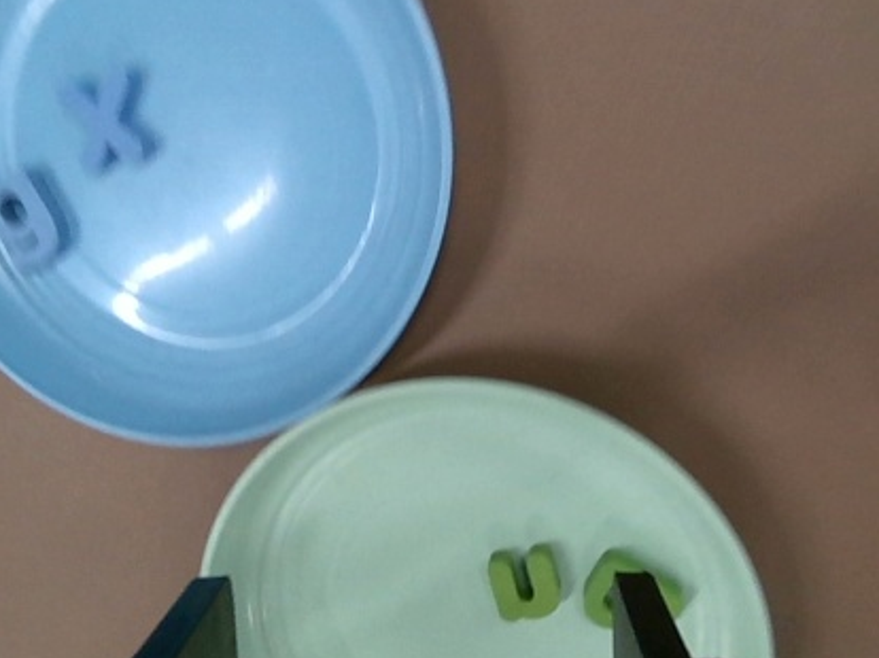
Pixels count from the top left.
Q: Left or right of the claw is the green plate @ (347,572)?
A: left
Q: How deep is the green plate @ (347,572) relative to the fingertips, in the gripper's pointing direction? (in inches) Just the number.
A: 5.4
